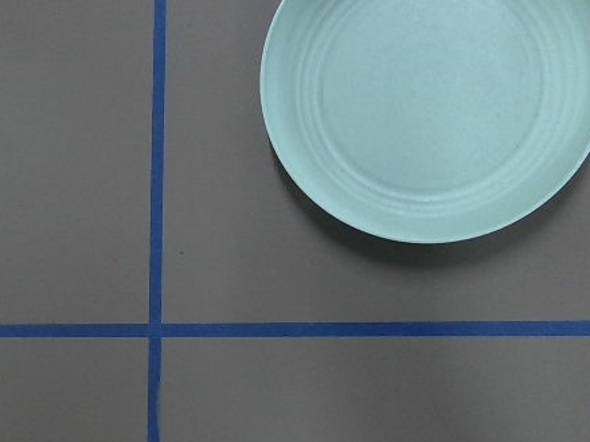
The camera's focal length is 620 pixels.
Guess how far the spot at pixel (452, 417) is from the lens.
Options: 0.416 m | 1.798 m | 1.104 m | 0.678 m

0.416 m

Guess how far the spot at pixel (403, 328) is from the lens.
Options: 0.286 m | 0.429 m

0.429 m

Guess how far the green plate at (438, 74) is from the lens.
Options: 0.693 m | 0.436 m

0.436 m

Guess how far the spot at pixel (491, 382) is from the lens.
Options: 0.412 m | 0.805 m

0.412 m

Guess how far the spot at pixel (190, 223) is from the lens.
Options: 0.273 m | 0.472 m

0.472 m

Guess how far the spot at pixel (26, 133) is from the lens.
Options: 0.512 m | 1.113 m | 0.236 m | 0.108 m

0.512 m

